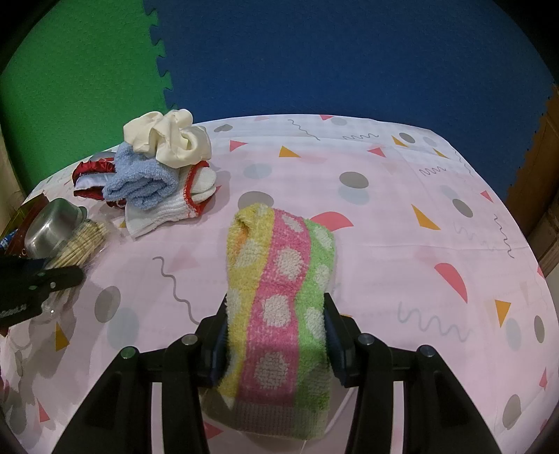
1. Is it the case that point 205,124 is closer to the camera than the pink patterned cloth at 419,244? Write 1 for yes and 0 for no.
0
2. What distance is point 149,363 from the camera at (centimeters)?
6.3 centimeters
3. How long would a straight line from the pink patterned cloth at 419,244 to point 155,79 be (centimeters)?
48.4 centimeters
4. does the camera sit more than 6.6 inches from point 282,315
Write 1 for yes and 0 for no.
0
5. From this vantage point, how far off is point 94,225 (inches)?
6.2 inches
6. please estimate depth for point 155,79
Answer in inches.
10.8 inches
